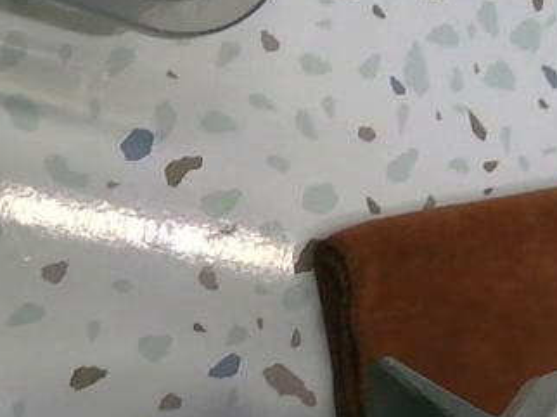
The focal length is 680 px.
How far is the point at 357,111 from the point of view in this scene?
33.9cm

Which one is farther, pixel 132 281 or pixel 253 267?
pixel 253 267

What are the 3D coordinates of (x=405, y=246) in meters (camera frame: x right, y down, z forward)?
(0.060, 0.019, 0.330)

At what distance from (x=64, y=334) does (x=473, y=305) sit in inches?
8.12

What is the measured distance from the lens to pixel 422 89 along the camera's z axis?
0.360 m

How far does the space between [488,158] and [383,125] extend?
0.069m

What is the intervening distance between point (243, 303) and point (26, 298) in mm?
94

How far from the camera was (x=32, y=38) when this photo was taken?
267 millimetres

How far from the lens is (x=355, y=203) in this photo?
33.4 cm

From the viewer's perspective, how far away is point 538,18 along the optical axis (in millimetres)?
404

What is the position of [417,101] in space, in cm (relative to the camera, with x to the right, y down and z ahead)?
(7.0, -5.4, 35.8)

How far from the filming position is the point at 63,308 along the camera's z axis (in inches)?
10.31

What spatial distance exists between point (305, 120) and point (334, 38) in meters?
0.044

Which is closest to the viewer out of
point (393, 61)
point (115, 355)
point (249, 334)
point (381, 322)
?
point (115, 355)

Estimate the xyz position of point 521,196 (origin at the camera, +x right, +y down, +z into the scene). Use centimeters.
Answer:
(12.9, -0.6, 37.8)

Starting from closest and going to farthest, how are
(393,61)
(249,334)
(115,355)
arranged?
1. (115,355)
2. (249,334)
3. (393,61)

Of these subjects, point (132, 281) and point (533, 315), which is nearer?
point (132, 281)

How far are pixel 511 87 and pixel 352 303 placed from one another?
16.3cm

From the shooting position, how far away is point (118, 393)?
26.9 centimetres

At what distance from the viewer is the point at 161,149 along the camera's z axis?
0.289 m

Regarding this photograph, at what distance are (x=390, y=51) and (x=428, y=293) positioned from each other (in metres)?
0.122

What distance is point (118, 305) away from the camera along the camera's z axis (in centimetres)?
27.3

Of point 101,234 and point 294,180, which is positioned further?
point 294,180
